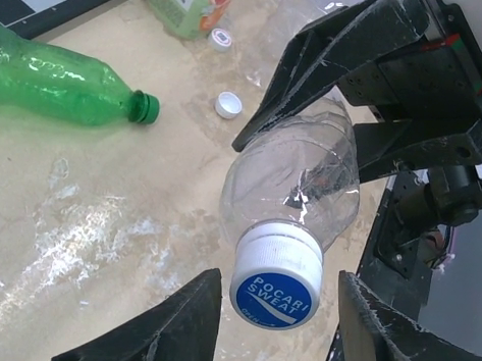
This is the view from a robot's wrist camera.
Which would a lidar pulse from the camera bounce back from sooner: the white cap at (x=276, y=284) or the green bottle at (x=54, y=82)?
the white cap

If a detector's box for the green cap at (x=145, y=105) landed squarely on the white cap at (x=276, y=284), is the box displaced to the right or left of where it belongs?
right

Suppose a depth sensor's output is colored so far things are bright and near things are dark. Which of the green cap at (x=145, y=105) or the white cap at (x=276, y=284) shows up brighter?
the green cap

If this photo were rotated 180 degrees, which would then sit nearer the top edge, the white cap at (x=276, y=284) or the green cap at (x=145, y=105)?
the white cap

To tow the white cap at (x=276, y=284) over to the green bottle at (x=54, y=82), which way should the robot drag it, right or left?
left

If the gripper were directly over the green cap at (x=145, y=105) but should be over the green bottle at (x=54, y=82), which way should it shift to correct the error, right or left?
left

